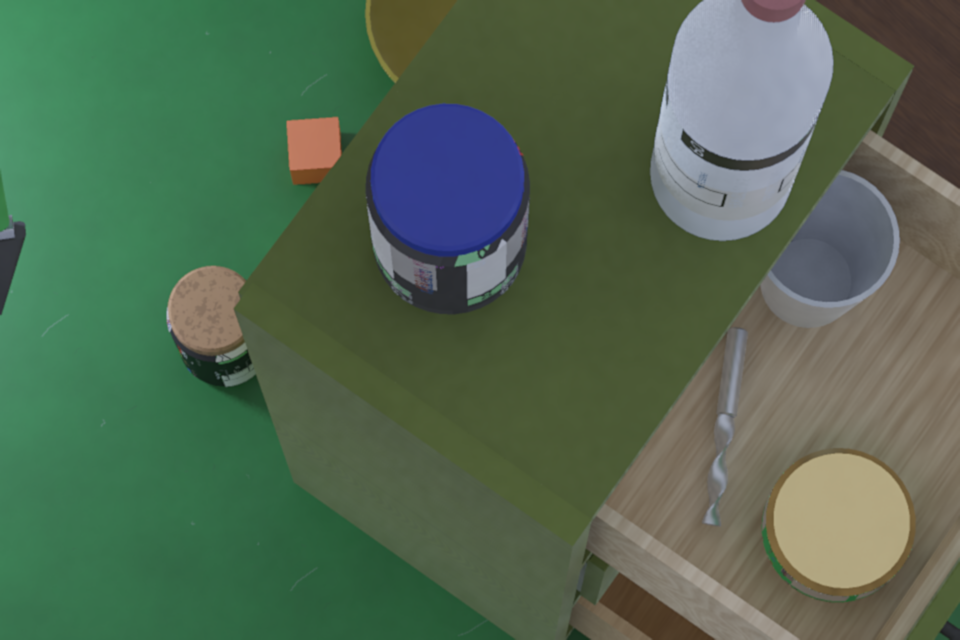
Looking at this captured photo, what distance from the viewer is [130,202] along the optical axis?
6.867ft

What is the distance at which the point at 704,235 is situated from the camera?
5.085 feet

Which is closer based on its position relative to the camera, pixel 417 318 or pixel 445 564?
pixel 417 318

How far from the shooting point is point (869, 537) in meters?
1.646

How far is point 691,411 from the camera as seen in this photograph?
1698 millimetres

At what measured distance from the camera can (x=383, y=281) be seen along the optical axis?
1549 millimetres

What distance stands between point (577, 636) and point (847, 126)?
570mm

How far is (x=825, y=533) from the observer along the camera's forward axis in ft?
5.401

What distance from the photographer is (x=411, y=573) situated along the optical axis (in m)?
2.030

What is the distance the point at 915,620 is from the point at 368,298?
1.109ft

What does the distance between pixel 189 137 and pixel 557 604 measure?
539 mm

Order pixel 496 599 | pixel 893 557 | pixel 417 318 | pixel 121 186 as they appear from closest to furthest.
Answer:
pixel 417 318
pixel 893 557
pixel 496 599
pixel 121 186

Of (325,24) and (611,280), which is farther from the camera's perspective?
(325,24)

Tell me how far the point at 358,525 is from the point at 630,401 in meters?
0.528

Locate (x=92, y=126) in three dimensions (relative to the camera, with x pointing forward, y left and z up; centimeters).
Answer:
(210.6, 28.0, 14.0)

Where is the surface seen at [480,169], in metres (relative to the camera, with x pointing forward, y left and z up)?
(1.431, 0.000, 0.074)

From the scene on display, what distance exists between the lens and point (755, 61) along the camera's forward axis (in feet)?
4.365
